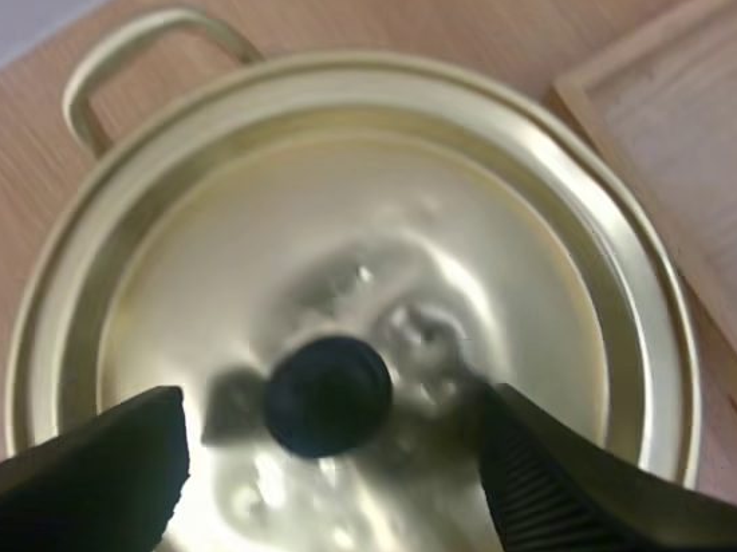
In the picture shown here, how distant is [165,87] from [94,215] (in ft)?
0.37

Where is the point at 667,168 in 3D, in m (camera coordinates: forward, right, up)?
(0.190, 0.112, 0.040)

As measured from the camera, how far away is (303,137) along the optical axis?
14.1 centimetres

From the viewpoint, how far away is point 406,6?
218mm

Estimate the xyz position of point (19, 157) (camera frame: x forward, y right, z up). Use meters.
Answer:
(0.233, -0.154, 0.052)

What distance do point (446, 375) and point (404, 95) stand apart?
0.238 feet

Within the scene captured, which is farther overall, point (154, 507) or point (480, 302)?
point (480, 302)

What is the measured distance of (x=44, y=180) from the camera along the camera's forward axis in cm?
23.1

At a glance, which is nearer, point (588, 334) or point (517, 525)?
point (517, 525)

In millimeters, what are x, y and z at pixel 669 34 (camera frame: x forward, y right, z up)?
(180, 107, 86)

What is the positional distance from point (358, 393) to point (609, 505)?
68mm

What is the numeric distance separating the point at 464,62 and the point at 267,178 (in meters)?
0.12

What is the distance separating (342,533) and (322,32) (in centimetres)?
19.2

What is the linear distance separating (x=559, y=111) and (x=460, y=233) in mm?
87

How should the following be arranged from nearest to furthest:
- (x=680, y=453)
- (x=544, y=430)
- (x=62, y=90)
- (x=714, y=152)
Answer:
(x=544, y=430) → (x=680, y=453) → (x=714, y=152) → (x=62, y=90)

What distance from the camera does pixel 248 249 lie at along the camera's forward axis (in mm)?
139

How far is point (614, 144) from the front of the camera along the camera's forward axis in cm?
18.2

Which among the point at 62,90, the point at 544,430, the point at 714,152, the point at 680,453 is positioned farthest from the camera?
the point at 62,90

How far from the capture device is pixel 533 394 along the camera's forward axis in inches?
5.04

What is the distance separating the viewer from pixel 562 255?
0.13 m

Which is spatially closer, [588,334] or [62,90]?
[588,334]

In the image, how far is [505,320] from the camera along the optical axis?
0.13 meters

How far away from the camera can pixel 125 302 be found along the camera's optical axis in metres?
0.14
